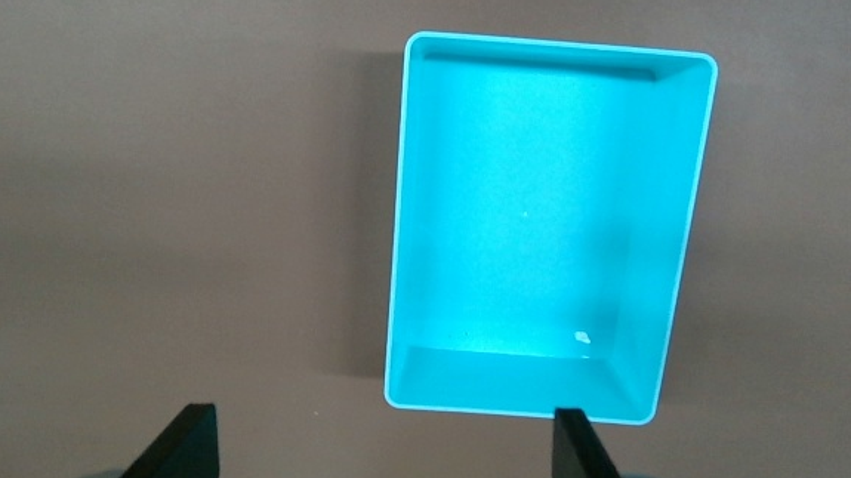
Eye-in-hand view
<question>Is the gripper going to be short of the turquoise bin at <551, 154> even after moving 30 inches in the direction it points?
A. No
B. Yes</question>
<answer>A.</answer>
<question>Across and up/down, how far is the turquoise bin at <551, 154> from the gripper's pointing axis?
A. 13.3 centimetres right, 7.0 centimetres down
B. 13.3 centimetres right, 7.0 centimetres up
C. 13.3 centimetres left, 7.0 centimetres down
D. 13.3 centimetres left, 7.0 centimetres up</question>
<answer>B.</answer>
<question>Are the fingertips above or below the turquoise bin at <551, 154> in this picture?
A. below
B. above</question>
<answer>A.</answer>
